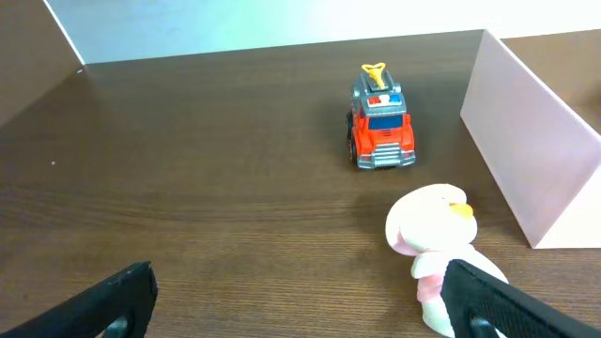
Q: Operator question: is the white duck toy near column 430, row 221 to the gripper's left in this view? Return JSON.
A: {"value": false}
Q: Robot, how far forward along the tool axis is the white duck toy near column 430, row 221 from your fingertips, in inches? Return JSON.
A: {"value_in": 4.2}
